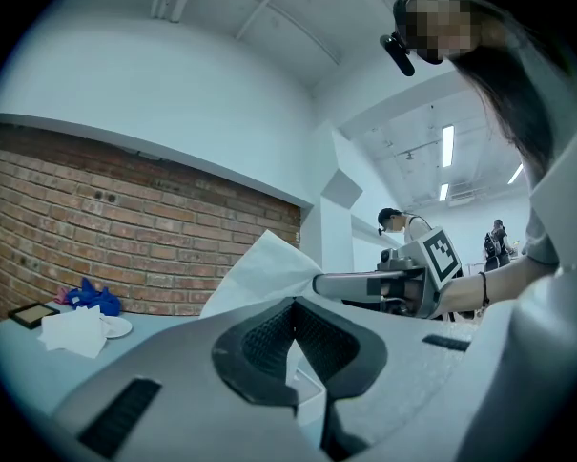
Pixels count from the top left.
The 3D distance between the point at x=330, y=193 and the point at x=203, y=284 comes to 94.5 centimetres.
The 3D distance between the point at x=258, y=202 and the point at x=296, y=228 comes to 32.3 centimetres.
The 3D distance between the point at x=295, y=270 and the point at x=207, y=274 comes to 59.4 centimetres.
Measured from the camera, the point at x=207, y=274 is 59.9 centimetres away.
